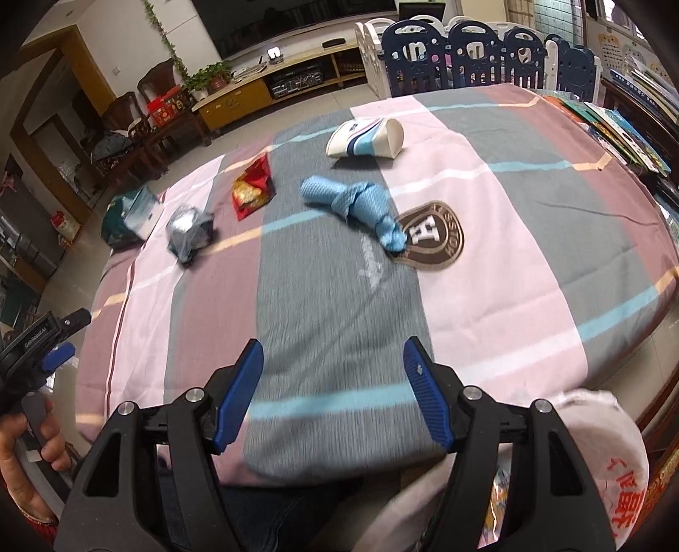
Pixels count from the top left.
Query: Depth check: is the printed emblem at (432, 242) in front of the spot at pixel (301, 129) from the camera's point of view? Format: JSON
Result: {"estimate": true}
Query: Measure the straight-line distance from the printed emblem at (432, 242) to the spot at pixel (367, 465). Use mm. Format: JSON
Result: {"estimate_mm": 188}
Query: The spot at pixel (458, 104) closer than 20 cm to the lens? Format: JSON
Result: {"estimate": false}
